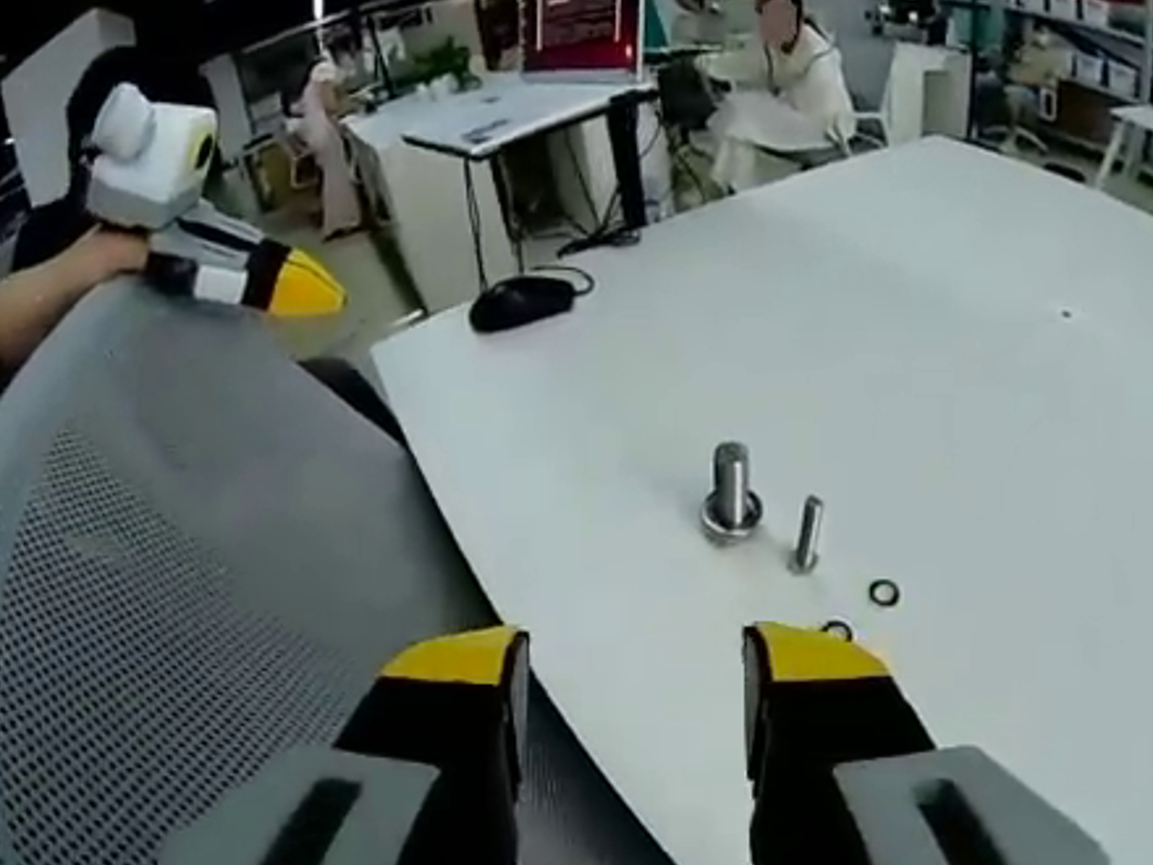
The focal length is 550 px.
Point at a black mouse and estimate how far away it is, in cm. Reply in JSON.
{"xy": [517, 305], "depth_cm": 55.4}
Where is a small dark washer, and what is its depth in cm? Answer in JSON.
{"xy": [887, 598], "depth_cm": 27.0}
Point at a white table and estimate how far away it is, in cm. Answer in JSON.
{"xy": [1049, 365], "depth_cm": 38.8}
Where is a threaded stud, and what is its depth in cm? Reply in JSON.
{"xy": [732, 491], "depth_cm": 29.8}
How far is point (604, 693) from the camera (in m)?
0.258
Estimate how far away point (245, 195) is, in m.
4.475
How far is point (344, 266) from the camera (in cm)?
346.9
